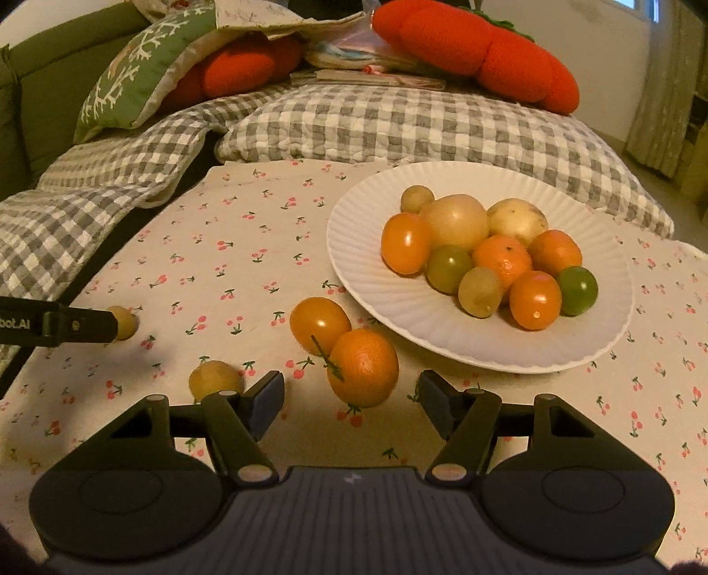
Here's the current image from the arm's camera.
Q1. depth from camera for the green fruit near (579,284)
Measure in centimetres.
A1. About 14.7 cm.

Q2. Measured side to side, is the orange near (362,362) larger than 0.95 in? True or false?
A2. true

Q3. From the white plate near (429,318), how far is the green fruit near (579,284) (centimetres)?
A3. Roughly 8.7 cm in a straight line.

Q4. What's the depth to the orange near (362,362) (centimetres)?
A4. 14.8 cm.

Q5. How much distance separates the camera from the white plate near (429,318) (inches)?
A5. Close to 6.6 in.

